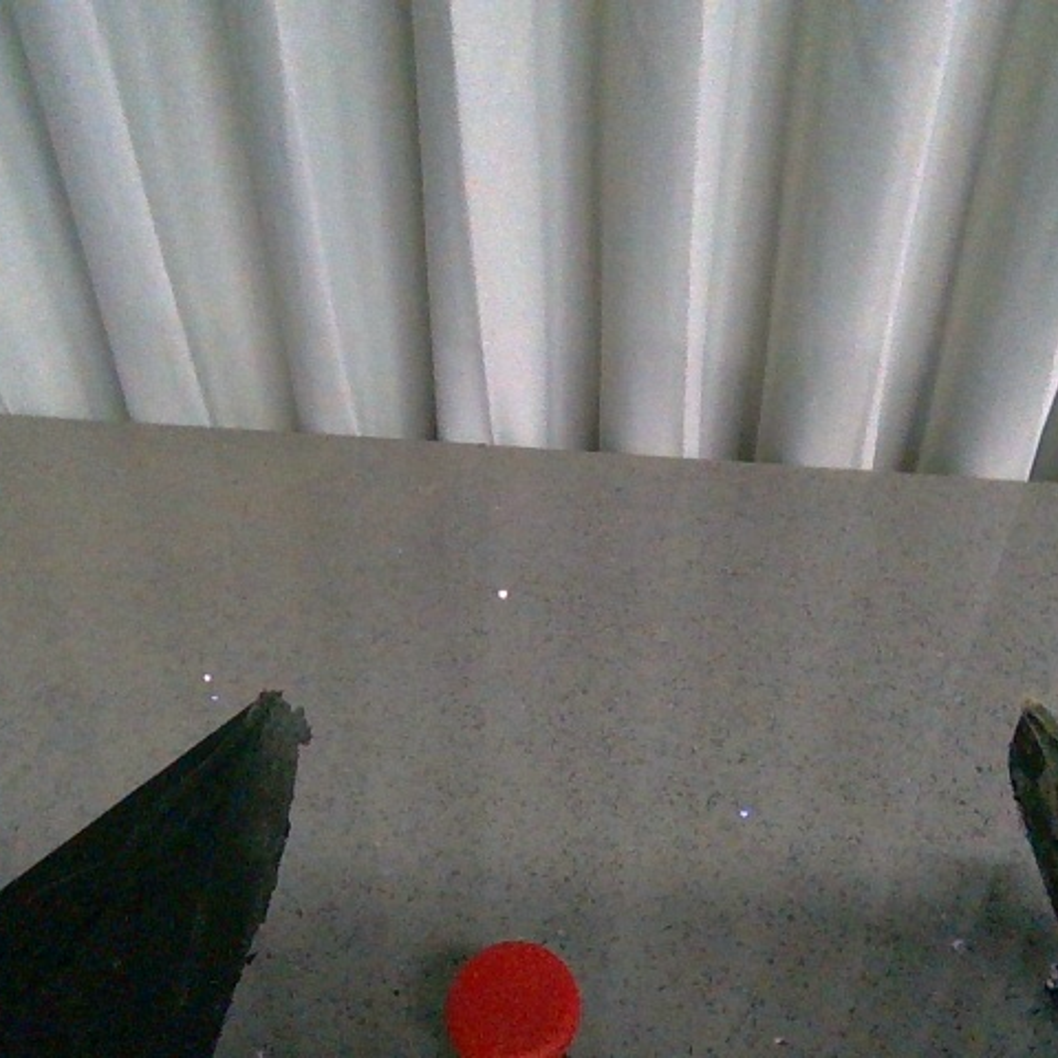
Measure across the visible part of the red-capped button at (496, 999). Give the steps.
Real size ≈ 3.7 cm
Opposite edges: (446, 999), (580, 999)
Apparent size = 580 − 446 = 134 px
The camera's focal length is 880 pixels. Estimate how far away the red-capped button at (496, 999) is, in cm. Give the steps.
Depth = focal length × real size / apparent size = 880 × 3.7 / 134 = 24.3 cm
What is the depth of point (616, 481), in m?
0.682
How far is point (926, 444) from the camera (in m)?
0.693
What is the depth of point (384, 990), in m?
0.320
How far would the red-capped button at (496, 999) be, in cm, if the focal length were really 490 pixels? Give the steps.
Depth = focal length × real size / apparent size = 490 × 3.7 / 134 = 13.5 cm
